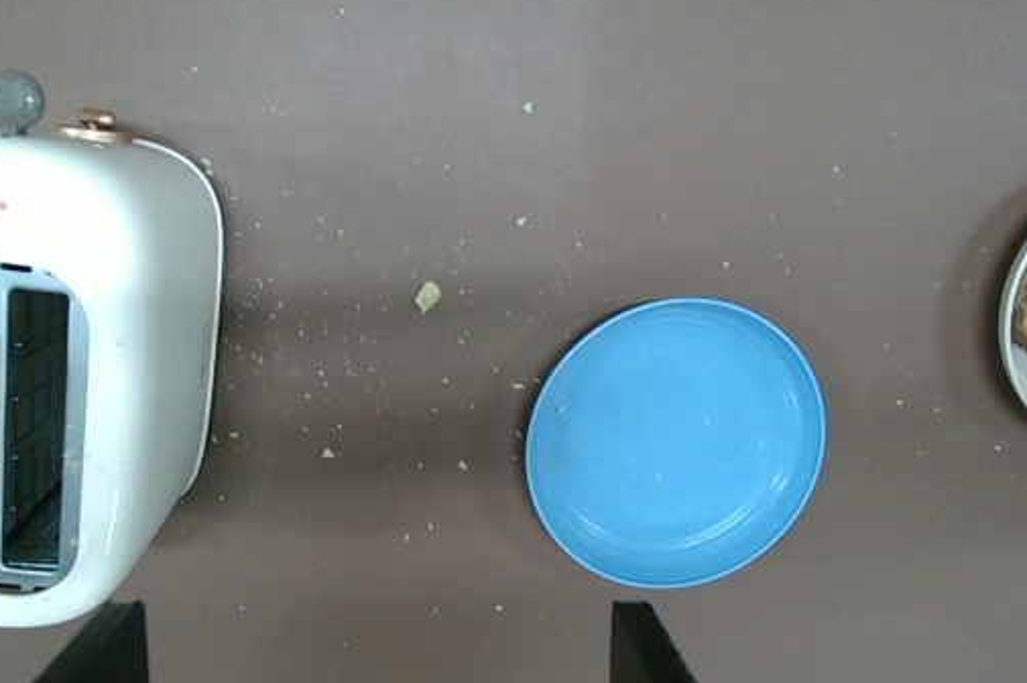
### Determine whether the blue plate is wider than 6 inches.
yes

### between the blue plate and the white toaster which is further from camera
the blue plate

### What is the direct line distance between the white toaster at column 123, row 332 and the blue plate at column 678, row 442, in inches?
14.4 inches

